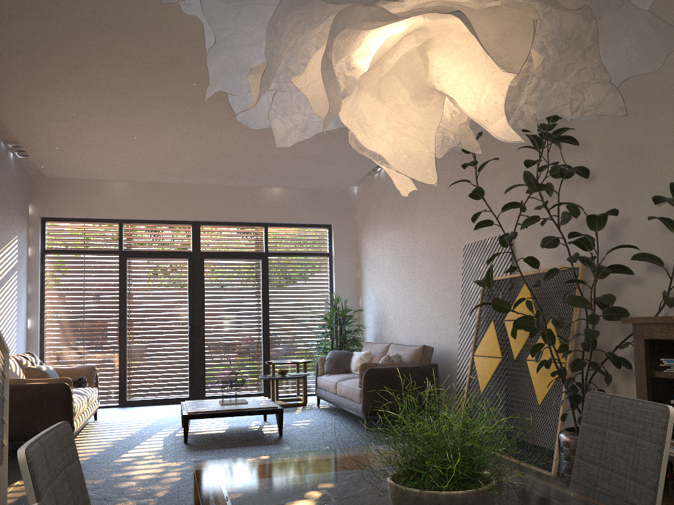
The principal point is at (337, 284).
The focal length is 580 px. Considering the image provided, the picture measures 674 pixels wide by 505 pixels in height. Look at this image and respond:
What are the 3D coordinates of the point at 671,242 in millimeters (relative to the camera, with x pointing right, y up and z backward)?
(2182, 276, -3800)

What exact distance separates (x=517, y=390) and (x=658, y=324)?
88.2 inches

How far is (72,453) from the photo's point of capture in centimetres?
158

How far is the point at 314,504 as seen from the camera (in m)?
1.46

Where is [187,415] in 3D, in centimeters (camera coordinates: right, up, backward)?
(-154, -134, -598)

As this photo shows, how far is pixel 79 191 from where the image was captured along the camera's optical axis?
8.88 meters

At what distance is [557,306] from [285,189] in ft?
19.2

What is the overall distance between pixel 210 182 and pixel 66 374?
137 inches

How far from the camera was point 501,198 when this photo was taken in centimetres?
573

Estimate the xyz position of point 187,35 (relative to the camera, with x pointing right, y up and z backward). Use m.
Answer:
(-1.15, 1.92, -4.48)

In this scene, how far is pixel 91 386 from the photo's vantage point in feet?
24.5

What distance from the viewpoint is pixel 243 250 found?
969cm

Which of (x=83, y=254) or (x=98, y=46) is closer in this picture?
(x=98, y=46)

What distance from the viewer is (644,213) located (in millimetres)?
4014

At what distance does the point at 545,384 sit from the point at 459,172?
2.83 m

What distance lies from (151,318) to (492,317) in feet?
18.7

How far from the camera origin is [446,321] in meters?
6.88

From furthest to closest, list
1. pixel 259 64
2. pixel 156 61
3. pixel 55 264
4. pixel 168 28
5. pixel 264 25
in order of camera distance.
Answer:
pixel 55 264
pixel 156 61
pixel 168 28
pixel 259 64
pixel 264 25

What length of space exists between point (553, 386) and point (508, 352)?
0.48 m

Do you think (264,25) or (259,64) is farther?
(259,64)

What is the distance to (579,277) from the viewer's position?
14.8 feet

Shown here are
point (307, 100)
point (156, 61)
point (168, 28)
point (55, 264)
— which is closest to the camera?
point (307, 100)

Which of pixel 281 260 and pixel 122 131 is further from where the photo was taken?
pixel 281 260
